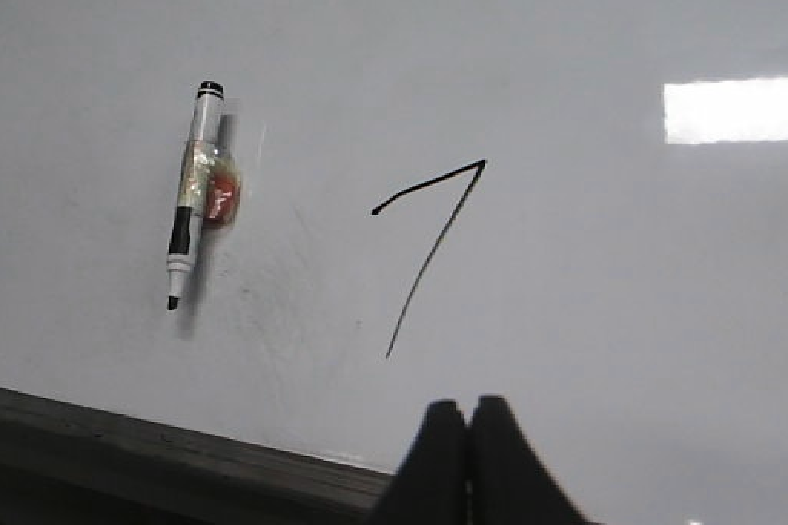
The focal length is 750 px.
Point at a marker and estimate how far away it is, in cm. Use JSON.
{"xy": [200, 151], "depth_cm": 43.1}
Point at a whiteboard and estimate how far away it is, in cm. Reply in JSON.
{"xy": [711, 327], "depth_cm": 31.7}
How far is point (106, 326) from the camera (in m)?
0.449
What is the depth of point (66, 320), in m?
0.463
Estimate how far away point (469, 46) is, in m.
0.412
